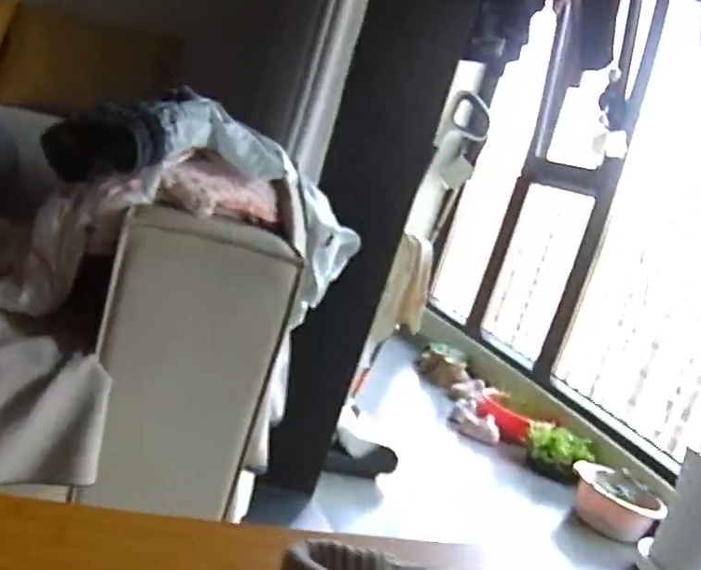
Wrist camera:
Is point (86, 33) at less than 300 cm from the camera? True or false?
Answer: True.
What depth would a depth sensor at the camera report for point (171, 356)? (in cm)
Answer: Around 87.9 cm.
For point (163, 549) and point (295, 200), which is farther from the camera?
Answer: Point (295, 200).
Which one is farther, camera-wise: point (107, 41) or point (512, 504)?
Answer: Point (512, 504).
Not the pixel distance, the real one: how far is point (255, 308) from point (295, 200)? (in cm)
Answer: Around 19.0 cm.
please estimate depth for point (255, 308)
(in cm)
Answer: Around 90.7 cm.
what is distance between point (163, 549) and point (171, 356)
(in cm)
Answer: Around 51.7 cm.
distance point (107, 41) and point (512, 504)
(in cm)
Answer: Around 180.0 cm.
